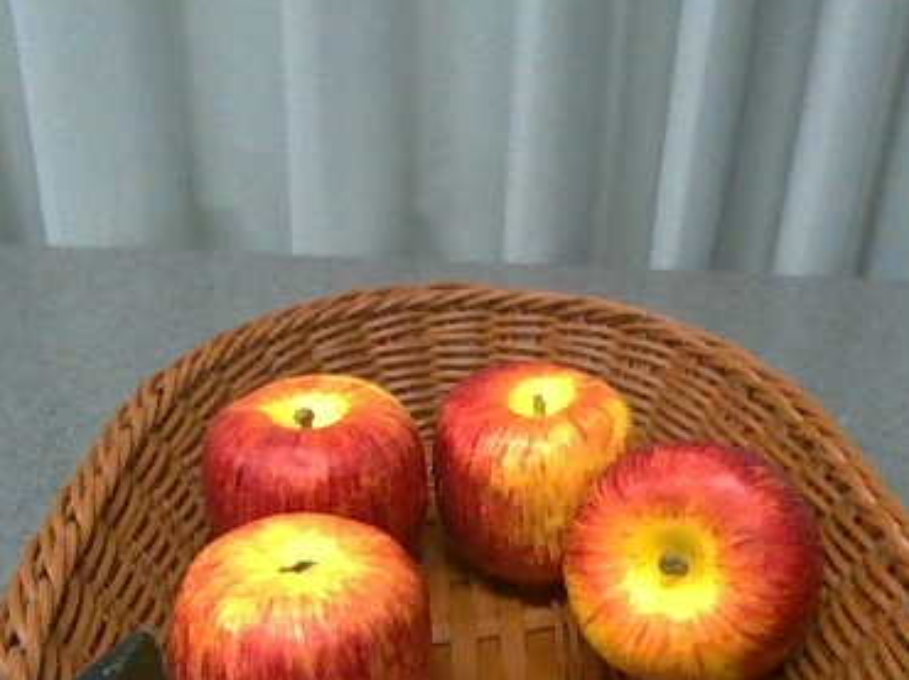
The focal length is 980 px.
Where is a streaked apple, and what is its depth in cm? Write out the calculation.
Location: (696, 551)
Endpoints: (566, 565), (821, 565)
Span in pixels = 821 - 566 = 255 px
Actual span ≈ 6.8 cm
Distance = focal length * actual span / span in pixels = 980 * 6.8 / 255 = 26.1 cm
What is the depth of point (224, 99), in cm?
64.9
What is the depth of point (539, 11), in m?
0.580
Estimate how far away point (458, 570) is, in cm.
34.7
